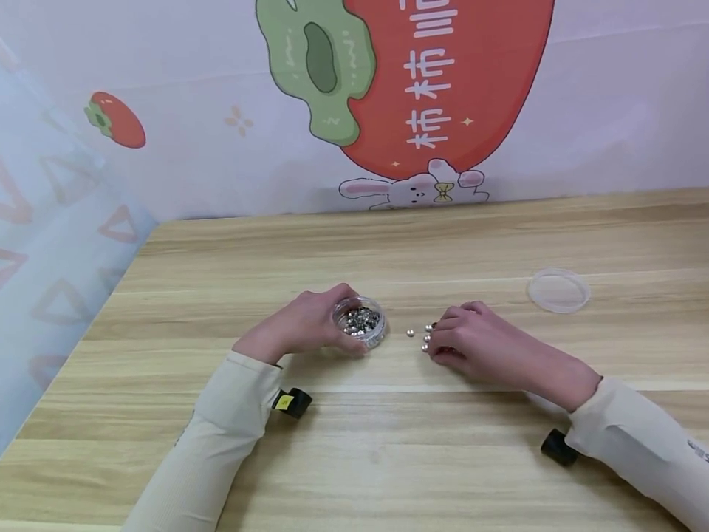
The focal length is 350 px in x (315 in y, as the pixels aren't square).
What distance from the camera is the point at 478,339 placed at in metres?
0.33

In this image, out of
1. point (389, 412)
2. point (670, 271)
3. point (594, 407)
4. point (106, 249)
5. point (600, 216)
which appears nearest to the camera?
point (594, 407)

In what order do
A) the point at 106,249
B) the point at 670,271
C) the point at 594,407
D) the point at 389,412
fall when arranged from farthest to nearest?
the point at 106,249
the point at 670,271
the point at 389,412
the point at 594,407

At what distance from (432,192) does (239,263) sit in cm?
34.6

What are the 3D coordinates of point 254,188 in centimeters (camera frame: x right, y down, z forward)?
(-16.9, -14.7, 60.2)

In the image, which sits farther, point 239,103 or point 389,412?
point 239,103

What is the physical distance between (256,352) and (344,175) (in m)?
0.34

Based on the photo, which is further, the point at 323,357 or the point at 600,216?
the point at 600,216

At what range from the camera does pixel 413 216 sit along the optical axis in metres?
0.60

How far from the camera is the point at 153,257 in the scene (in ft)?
2.06

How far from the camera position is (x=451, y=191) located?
56.3 centimetres

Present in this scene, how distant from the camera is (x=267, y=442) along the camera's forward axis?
1.243 feet

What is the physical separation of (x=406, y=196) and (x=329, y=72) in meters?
0.23

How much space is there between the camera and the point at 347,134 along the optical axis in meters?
0.49

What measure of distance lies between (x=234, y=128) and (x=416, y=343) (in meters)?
0.43

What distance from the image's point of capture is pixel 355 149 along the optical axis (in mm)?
512

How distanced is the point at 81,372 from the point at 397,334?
426mm

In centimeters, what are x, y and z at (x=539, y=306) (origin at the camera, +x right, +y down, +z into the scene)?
(23.9, 5.8, 43.8)

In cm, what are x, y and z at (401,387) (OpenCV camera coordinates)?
(5.5, 15.6, 39.8)

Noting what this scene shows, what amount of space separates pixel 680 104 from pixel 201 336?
74.3 cm

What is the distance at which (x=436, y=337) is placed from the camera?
37.1cm

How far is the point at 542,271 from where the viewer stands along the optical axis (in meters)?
0.47

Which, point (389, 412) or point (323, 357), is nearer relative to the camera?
point (389, 412)
